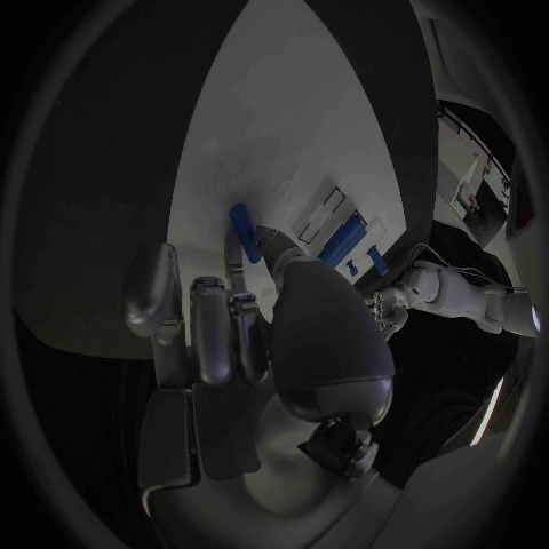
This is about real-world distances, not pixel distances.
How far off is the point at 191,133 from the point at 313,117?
83 millimetres

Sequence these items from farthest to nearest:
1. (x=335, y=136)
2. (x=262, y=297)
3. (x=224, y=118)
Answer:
(x=262, y=297)
(x=335, y=136)
(x=224, y=118)

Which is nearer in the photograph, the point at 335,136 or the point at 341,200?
the point at 335,136

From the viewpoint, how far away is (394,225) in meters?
0.228

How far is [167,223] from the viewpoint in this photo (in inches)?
4.21

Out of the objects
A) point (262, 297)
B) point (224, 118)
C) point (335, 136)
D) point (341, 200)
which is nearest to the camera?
point (224, 118)

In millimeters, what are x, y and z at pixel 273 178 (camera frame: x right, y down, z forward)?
(3, -61, 113)

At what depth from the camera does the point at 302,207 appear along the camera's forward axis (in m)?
0.142

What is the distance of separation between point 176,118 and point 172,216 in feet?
0.195

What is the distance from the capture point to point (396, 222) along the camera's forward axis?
22.3 cm

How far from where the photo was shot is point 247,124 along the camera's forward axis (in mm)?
79

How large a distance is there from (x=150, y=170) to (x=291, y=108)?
3.94 inches

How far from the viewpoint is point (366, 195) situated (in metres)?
0.154

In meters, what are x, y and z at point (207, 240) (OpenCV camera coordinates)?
(-0.057, -0.024, 0.131)

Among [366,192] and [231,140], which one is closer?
[231,140]

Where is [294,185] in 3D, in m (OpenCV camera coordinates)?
(0.021, -0.061, 0.123)

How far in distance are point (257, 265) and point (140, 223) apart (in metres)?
0.120

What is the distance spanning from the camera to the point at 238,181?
0.344ft

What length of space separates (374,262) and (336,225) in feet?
0.437

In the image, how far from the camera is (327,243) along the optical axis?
0.545ft

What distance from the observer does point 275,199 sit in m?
0.127

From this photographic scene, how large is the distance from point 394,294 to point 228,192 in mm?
454
